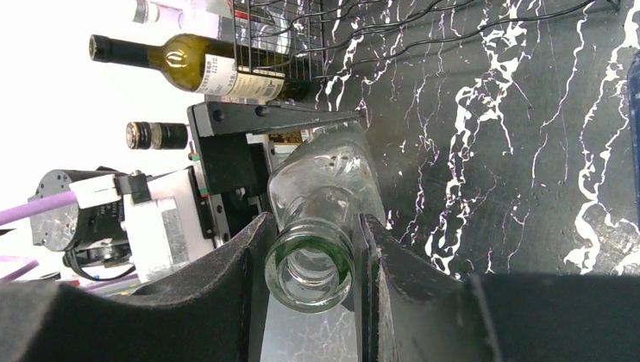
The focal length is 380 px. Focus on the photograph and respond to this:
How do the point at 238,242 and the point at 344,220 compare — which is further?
the point at 344,220

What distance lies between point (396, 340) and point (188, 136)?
0.397 metres

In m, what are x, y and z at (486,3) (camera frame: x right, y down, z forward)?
(0.176, -0.188, 0.384)

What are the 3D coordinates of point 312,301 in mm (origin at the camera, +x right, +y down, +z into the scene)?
(-2, 41, 130)

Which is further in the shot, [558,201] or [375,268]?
[558,201]

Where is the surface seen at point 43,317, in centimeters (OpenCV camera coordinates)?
(-2.4, 1.2, 3.4)

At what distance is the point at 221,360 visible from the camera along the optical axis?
0.075 metres

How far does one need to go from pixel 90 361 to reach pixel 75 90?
0.795 meters

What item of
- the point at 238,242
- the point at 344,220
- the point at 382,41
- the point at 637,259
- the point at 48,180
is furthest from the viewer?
the point at 382,41

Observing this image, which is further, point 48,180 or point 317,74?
point 317,74

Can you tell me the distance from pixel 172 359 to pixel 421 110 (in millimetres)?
433

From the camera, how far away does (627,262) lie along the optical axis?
31.1cm

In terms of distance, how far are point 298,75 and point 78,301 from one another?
22.23 inches

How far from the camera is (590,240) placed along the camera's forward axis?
32.9cm

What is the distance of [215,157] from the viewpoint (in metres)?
0.251

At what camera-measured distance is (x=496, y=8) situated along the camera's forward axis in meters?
0.376

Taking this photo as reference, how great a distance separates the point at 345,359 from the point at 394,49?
18.22 inches

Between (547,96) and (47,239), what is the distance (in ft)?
1.405

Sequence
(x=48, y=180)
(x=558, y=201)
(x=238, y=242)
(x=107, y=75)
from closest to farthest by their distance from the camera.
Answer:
1. (x=238, y=242)
2. (x=48, y=180)
3. (x=558, y=201)
4. (x=107, y=75)

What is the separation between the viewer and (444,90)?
0.426 m

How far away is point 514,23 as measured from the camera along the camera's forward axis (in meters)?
0.364

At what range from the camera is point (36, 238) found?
0.261 metres

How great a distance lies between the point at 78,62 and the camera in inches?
26.73
